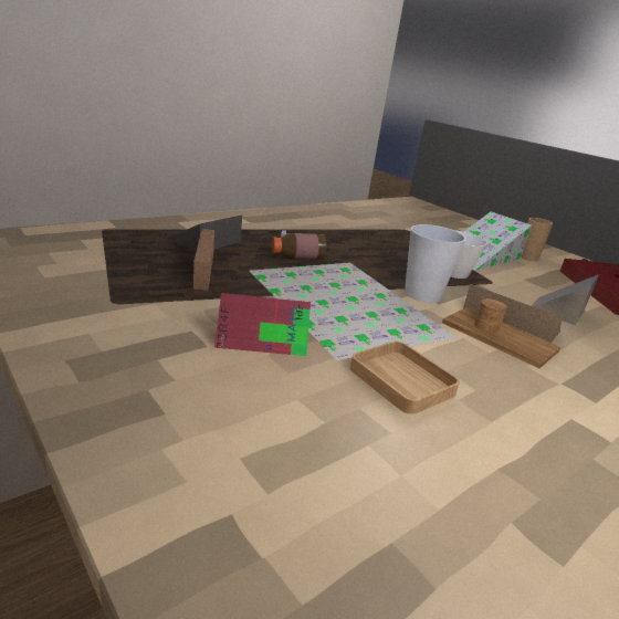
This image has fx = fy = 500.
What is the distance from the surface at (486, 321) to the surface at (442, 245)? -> 13.5 cm
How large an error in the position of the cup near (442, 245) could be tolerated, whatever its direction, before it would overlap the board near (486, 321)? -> 4.4 cm
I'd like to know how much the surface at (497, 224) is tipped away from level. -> 23 degrees
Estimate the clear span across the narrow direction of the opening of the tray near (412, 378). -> 8.5 cm
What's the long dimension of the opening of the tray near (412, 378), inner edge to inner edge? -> 10.3 cm
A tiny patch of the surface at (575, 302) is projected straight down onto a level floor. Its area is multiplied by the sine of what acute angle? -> 0 degrees
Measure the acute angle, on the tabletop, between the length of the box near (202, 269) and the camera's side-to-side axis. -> 83 degrees
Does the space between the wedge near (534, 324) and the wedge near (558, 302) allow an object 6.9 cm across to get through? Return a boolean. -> false
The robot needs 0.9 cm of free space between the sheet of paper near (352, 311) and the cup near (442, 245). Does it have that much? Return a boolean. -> true
